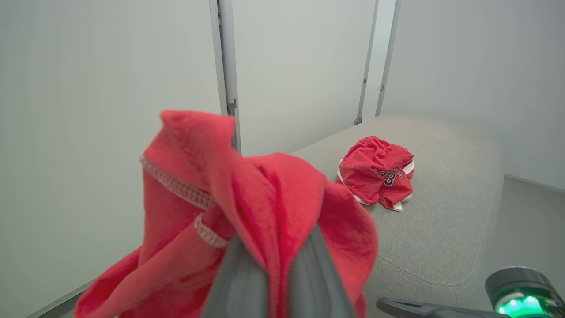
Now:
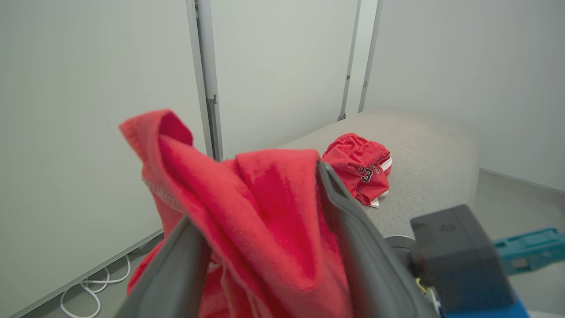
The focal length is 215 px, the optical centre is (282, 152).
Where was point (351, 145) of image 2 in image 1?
[373, 149]
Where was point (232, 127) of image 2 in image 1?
[251, 131]
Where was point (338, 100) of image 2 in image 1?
[354, 103]
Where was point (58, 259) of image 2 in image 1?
[87, 255]
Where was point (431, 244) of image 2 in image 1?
moved
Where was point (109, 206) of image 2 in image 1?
[135, 205]
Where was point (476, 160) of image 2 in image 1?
[501, 165]
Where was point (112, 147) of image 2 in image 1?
[140, 149]
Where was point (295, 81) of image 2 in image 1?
[312, 85]
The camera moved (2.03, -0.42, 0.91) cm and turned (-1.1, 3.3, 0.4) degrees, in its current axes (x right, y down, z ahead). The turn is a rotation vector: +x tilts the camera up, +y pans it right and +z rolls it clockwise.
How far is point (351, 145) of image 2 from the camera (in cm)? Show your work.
In image 1: (373, 149)
Lens distortion: small
With the camera's turn undone = (373, 149) rotated by (1.1, -3.3, -0.4) degrees = (359, 144)
Shift in x = 359 - 351 = 8 px, too small to triangulate
Depth by eye ≈ 47.5 cm
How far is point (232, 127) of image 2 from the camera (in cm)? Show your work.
In image 1: (251, 131)
Lens distortion: small
With the camera's turn undone = (251, 131) rotated by (1.1, -3.3, -0.4) degrees = (238, 127)
Shift in x = 238 - 232 = 6 px, too small to triangulate
Depth by eye ≈ 86.9 cm
